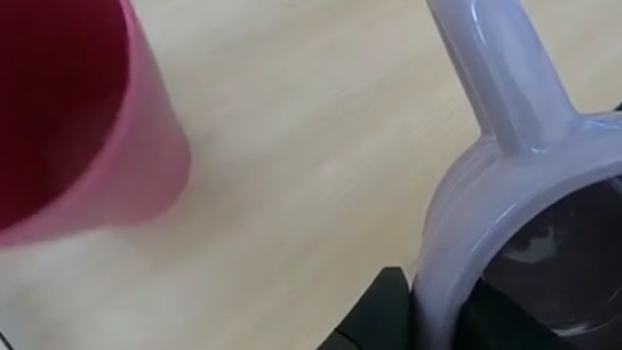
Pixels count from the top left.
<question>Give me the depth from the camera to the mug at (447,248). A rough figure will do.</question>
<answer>Depth: 0.09 meters.</answer>
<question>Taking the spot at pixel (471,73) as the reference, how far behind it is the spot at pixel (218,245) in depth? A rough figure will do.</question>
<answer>By about 0.14 meters.</answer>
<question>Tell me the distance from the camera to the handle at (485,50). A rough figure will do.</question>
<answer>Approximately 0.09 meters.</answer>
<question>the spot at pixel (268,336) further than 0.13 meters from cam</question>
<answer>yes</answer>
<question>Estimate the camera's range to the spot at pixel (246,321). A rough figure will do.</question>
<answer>Roughly 0.23 meters.</answer>
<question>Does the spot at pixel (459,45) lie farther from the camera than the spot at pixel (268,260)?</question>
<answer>no</answer>
